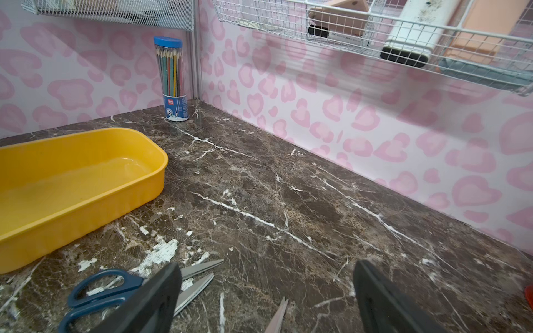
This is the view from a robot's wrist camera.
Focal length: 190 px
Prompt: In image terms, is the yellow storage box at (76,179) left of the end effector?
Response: yes

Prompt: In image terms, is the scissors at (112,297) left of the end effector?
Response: yes

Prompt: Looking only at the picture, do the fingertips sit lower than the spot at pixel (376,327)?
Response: No.

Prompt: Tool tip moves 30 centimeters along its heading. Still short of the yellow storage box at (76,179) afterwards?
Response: no

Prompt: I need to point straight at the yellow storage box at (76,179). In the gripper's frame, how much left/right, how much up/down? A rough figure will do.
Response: Move 0.34 meters to the left and 0.08 meters down.

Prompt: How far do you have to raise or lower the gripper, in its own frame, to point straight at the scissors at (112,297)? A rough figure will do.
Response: The up/down move of the end effector in its own frame that lines it up with the scissors at (112,297) is 0.13 meters down.

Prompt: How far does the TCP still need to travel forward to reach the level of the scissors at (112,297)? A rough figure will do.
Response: It's 0.07 meters.

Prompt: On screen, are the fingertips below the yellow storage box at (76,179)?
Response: Yes.

